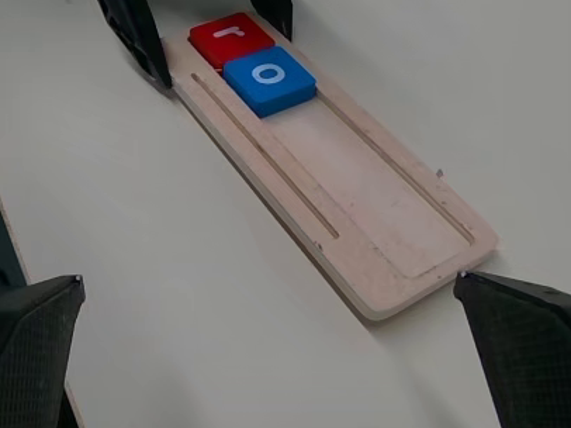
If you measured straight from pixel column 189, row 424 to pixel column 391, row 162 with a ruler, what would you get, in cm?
Roughly 11.9cm
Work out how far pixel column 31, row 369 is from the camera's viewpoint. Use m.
Roughly 0.072m
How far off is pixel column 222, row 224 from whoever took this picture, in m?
Roughly 0.205m
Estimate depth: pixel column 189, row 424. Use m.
Roughly 0.159m
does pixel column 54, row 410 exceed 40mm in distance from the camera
Yes
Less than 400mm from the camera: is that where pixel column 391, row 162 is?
Yes
